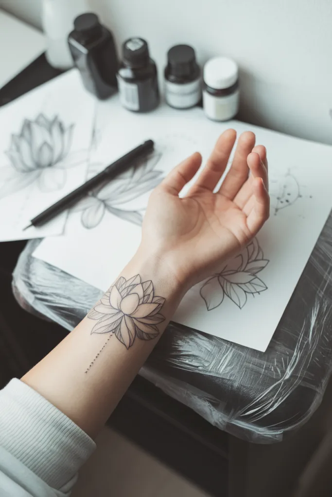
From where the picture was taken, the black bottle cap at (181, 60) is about 820 millimetres away.
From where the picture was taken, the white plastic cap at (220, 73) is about 818 millimetres away.
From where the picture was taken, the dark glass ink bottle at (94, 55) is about 857 millimetres away.
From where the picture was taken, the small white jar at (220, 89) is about 827 millimetres away.
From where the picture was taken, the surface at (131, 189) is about 826 millimetres away.
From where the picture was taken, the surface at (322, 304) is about 731 millimetres away.
